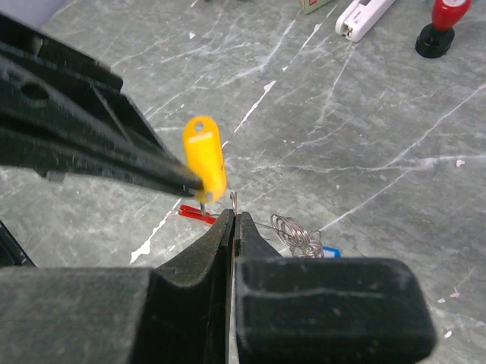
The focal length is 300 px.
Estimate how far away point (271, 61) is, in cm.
44.8
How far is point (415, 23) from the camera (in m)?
0.41
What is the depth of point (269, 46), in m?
0.46
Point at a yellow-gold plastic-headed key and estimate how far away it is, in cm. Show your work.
Position in the image: (205, 161)
Edge pixels: (198, 116), (211, 201)
Size in pixels = sqrt((211 - 198)^2 + (201 - 116)^2) = 86 px
Real size: about 4.8 cm
Depth = focal length * real size / size in pixels = 300 * 4.8 / 86 = 16.7 cm
